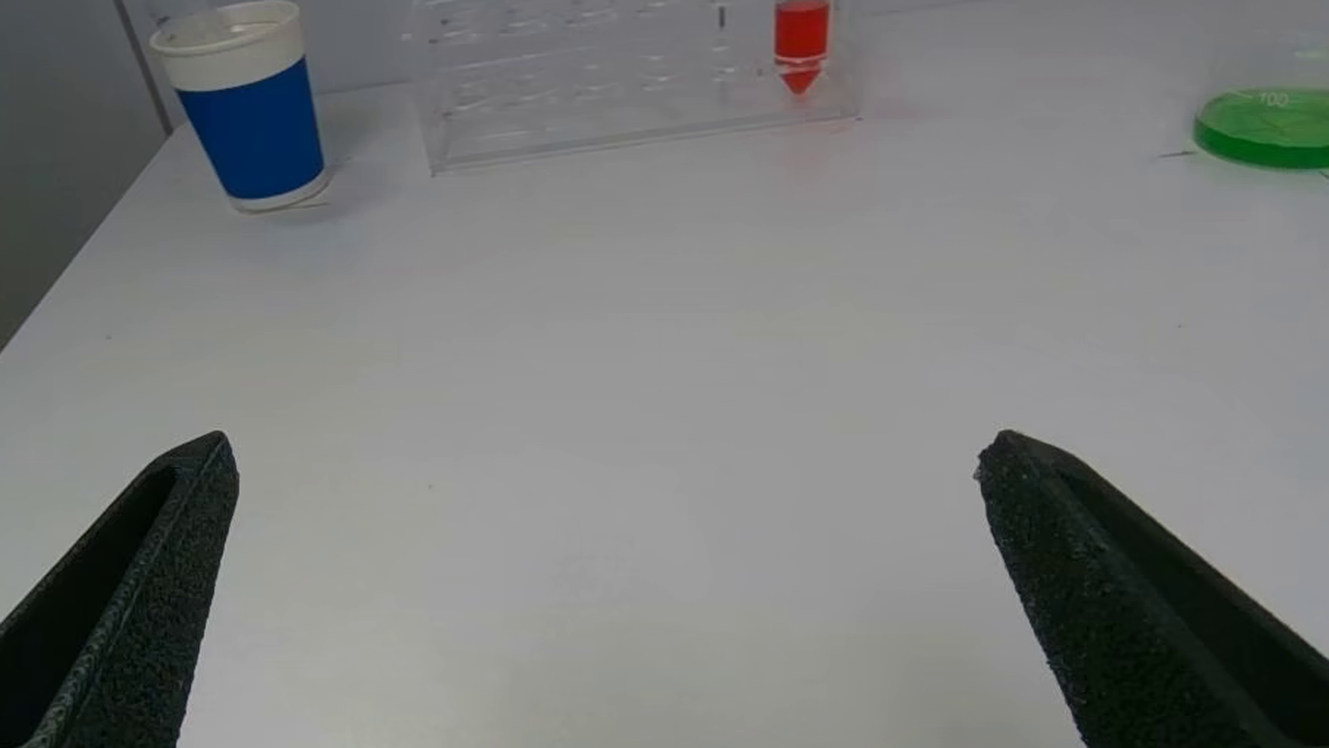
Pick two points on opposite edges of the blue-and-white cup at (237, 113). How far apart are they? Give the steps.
Physical span ~ 6.5 cm
Edges: (195, 130), (308, 85)
Span in the image = sqrt((308 - 195)**2 + (130 - 85)**2) = 122 px
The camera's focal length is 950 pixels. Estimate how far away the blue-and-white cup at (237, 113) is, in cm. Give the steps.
Depth = focal length * physical span / span in the image = 950 * 6.5 / 122 = 50.6 cm
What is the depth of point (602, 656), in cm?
26.5
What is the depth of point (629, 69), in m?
0.548
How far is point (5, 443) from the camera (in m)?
0.391
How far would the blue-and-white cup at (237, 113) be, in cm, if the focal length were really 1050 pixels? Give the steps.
Depth = focal length * physical span / span in the image = 1050 * 6.5 / 122 = 55.9 cm
